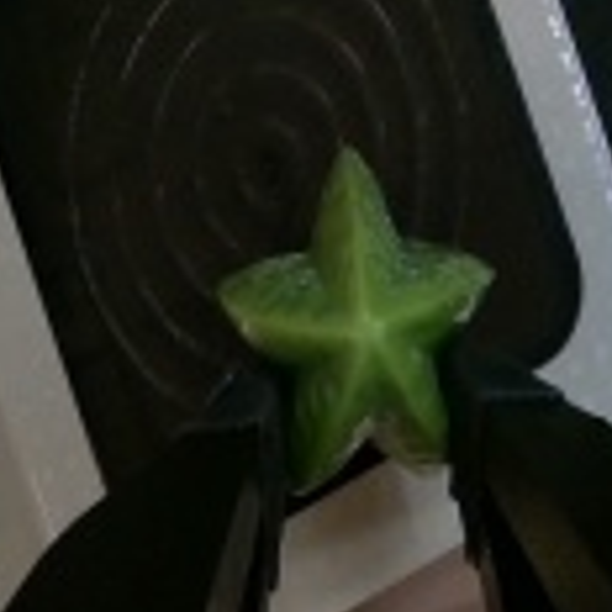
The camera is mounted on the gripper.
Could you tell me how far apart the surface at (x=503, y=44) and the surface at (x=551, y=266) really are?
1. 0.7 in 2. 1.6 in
2
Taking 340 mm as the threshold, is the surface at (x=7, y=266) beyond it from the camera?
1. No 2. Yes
1
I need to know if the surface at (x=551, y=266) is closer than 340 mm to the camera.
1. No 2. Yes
2
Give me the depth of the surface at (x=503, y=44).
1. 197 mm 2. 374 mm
1
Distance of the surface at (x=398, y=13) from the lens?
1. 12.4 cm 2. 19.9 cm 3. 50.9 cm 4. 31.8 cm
2
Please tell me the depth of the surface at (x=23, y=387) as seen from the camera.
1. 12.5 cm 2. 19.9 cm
2
